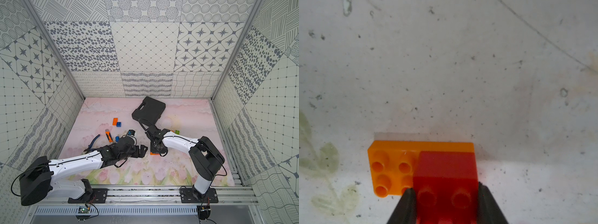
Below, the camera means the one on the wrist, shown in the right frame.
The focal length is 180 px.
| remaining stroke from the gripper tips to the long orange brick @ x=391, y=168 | 1.6 cm |
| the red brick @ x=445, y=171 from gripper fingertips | 1.5 cm |
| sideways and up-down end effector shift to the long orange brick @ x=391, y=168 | left 3.2 cm and up 0.2 cm |
